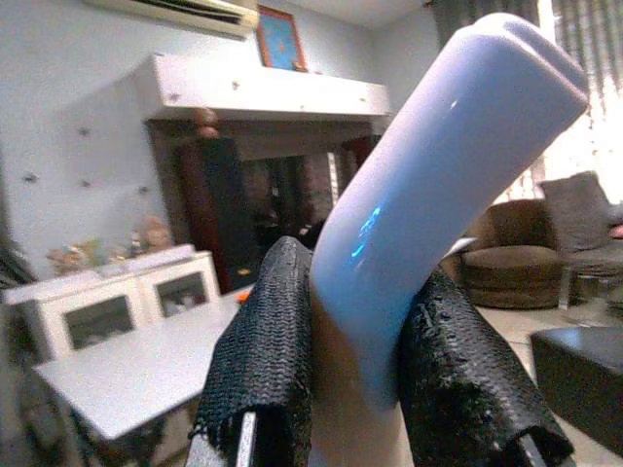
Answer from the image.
Is pixel (513, 151) at less than 10 centimeters from the camera?

Yep.

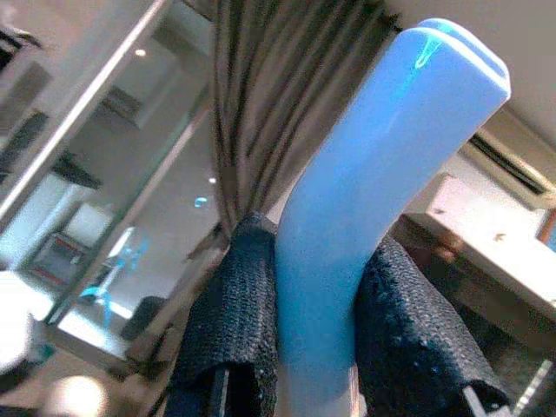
Is pixel (300, 190) at less than 3 centimeters from the camera?

Nope.

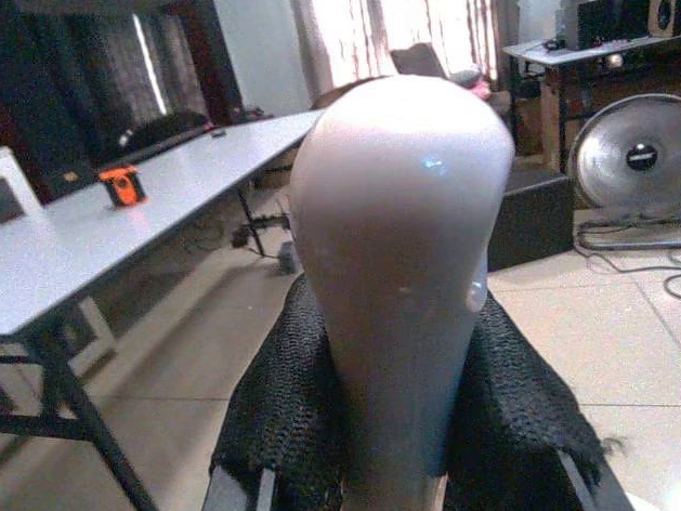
Is the floor fan at (633, 158) at less than 200 centimeters from the camera?

Yep.

